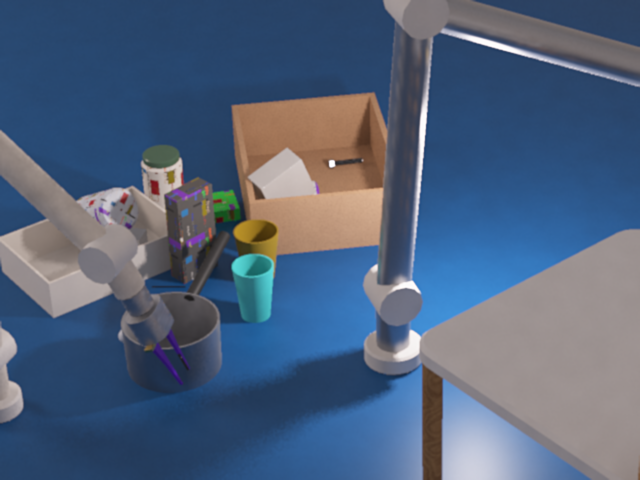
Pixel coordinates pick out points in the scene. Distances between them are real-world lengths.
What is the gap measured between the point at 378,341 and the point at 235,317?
0.302m

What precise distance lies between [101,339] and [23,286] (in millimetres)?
231

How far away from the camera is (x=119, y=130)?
145.78 inches

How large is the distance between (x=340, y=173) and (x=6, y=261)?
72.5cm

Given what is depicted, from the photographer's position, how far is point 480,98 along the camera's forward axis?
3772 mm

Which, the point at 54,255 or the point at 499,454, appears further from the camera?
the point at 54,255

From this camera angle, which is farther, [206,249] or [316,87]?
[316,87]

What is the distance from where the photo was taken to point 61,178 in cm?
353.5

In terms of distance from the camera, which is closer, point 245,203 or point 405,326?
point 405,326

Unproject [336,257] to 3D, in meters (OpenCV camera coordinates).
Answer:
(0.032, 0.034, 3.245)

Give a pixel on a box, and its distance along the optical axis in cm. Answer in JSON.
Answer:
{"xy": [189, 227], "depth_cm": 313.7}

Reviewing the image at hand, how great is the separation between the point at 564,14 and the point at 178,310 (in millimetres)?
1551

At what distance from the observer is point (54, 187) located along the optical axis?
99.72 inches

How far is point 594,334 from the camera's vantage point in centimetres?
222.6

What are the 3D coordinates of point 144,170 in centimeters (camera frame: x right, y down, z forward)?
(-34.1, -13.5, 329.5)

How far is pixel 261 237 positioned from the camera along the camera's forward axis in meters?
3.194

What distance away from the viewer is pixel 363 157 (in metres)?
3.561

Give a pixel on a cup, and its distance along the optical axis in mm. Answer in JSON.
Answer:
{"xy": [254, 286], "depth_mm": 3018}

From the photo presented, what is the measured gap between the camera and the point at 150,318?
256.4 cm
